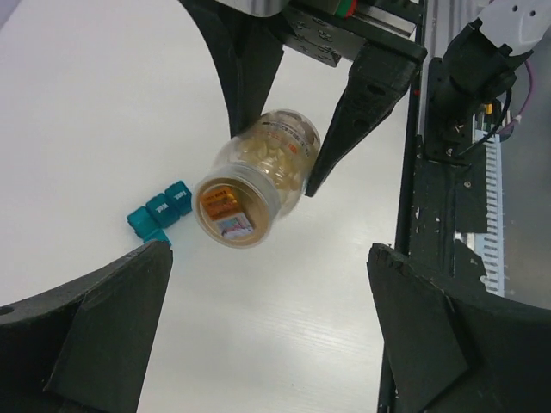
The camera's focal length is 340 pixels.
### Is 7 centimetres more than the distance from the fingertips to the vial?
yep

